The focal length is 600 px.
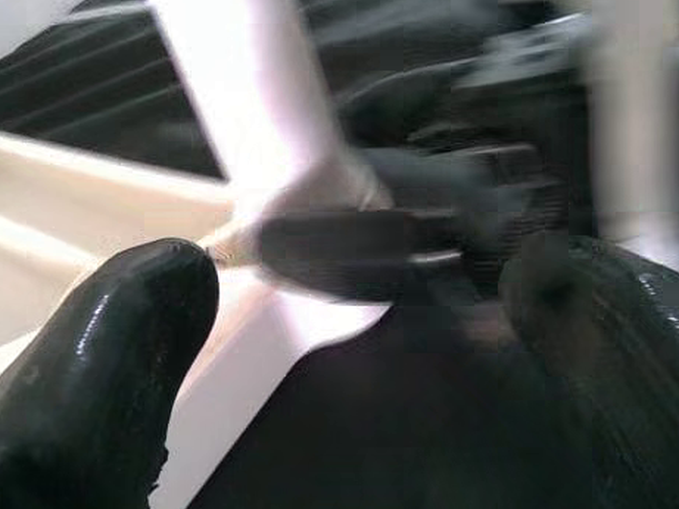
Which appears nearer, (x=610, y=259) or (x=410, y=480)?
(x=610, y=259)

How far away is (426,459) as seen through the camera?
0.545 ft

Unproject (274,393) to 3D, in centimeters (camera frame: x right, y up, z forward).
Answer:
(-2.1, -4.6, 19.7)

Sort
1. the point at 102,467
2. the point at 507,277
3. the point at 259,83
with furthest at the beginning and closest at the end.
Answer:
the point at 259,83
the point at 507,277
the point at 102,467

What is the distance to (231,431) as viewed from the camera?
0.18 meters

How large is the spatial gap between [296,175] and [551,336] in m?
0.08

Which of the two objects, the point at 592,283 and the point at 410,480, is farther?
the point at 410,480

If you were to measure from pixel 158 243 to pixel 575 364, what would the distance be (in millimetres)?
61

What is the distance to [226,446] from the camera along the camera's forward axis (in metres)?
0.18

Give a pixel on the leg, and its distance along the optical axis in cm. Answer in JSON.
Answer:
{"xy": [236, 31], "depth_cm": 13.6}

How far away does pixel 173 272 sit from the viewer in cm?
8.3

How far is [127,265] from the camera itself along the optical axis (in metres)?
0.08

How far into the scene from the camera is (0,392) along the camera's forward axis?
0.06 m

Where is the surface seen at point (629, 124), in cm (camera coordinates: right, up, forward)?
(5.3, 2.4, 10.9)

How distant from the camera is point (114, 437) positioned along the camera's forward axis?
6.3cm

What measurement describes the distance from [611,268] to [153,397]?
5.9 cm

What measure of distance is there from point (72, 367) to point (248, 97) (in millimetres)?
95

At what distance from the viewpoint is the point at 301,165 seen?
0.15 m
